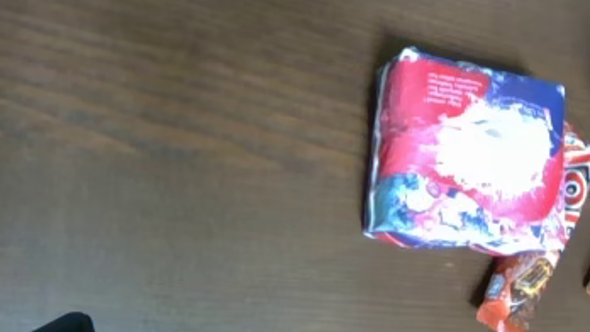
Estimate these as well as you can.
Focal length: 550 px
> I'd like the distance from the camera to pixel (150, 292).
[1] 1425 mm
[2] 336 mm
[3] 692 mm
[2]
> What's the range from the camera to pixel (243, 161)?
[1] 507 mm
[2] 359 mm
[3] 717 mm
[2]
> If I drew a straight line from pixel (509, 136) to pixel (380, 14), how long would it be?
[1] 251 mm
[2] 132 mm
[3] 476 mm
[2]
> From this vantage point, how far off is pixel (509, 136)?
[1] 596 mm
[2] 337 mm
[2]
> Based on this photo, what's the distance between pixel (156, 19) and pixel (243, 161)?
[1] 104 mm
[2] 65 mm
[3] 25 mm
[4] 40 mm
[1]
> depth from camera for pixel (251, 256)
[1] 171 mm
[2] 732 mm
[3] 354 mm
[3]
